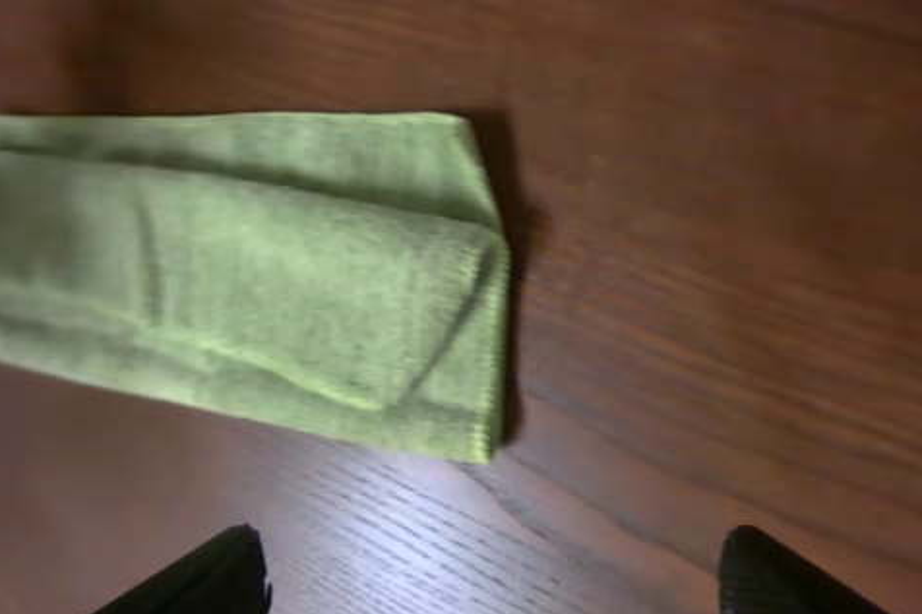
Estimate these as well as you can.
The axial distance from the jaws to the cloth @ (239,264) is 17.3 cm.
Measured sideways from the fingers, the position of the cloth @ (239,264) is 10.1 cm to the left.
